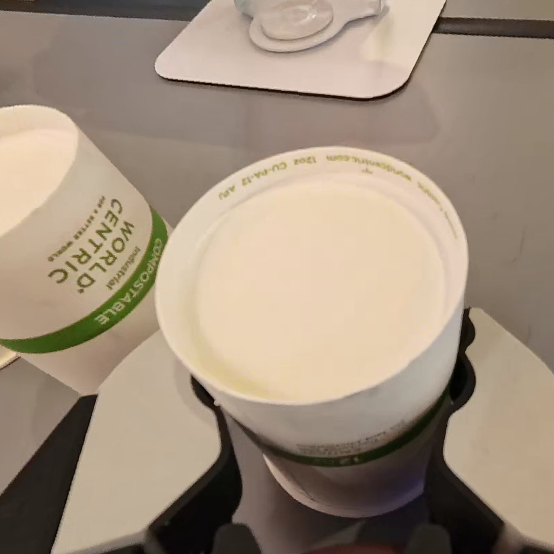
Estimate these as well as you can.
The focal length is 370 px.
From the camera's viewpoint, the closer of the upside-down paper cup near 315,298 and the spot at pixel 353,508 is the upside-down paper cup near 315,298.
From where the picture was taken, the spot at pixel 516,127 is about 23.5 centimetres away.
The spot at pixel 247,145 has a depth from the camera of 29.2 centimetres.
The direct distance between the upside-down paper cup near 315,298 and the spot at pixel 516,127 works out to 24.2 centimetres.
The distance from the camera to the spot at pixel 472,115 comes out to 25.2 centimetres.
